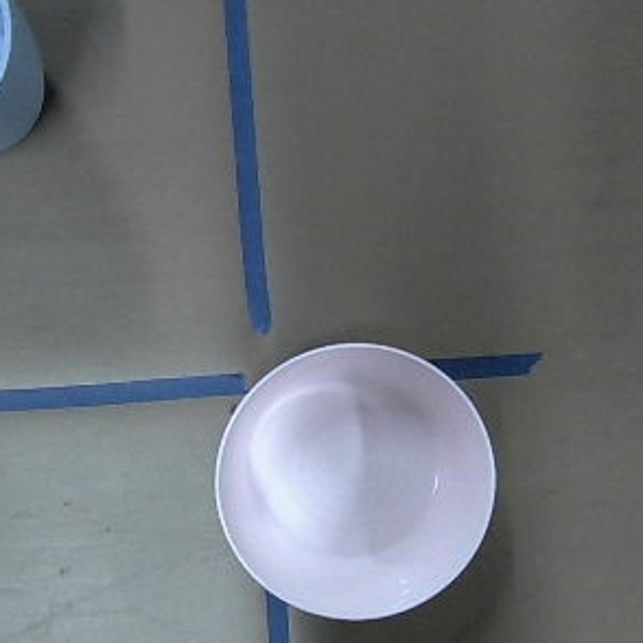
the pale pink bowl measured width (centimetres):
12.1
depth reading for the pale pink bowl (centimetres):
47.3
